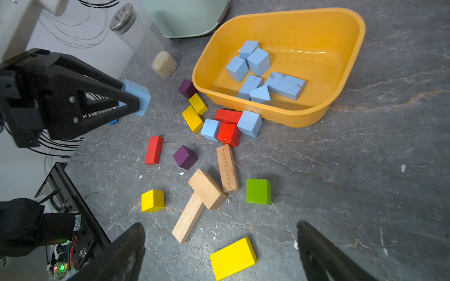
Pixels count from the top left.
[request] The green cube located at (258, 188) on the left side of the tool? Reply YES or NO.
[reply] NO
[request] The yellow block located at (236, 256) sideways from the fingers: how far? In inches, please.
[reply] 0.8 inches to the right
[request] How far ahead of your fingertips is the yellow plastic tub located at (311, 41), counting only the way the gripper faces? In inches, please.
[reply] 9.7 inches
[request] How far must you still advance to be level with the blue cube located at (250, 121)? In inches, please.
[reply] 7.1 inches
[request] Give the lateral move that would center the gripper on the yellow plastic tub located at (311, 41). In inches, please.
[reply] 6.0 inches to the right
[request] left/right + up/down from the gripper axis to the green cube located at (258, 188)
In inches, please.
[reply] 2.0 inches to the right and 2.5 inches down
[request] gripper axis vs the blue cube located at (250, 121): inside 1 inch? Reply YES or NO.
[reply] NO
